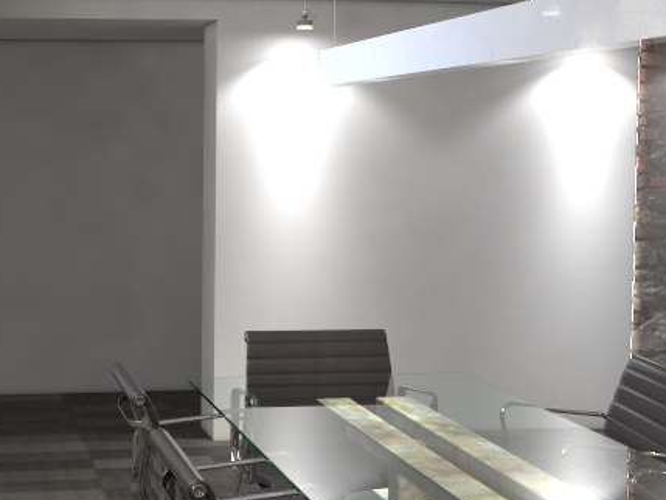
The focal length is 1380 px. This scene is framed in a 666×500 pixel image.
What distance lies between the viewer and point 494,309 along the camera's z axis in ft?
23.1

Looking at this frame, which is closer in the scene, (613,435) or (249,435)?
(249,435)

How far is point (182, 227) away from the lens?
795 centimetres

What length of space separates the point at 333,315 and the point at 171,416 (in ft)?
3.62

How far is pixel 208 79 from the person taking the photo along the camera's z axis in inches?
266

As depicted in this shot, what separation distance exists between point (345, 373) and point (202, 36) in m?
3.52

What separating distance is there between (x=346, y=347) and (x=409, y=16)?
2709 millimetres

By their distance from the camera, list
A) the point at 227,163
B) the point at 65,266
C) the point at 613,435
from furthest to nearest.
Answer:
the point at 65,266
the point at 227,163
the point at 613,435

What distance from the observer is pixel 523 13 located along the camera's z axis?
9.32 ft

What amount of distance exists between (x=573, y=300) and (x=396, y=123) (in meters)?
1.30

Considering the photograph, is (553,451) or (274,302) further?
(274,302)

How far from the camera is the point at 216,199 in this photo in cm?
660

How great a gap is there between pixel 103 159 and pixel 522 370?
2.62 meters

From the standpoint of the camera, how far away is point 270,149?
6.66 meters

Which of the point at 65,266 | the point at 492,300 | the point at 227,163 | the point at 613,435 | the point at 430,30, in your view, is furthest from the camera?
the point at 65,266

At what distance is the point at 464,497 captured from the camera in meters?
2.94

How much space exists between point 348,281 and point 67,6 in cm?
190

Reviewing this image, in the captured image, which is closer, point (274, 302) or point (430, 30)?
point (430, 30)

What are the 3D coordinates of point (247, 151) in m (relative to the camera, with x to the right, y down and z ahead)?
(-0.41, -0.48, 6.63)

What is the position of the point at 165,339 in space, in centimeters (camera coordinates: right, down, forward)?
(-98, 52, 797)

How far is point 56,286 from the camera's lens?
7772 mm

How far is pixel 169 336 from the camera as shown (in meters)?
7.98

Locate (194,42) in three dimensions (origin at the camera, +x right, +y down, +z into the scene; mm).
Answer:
(-797, -1197, 7886)
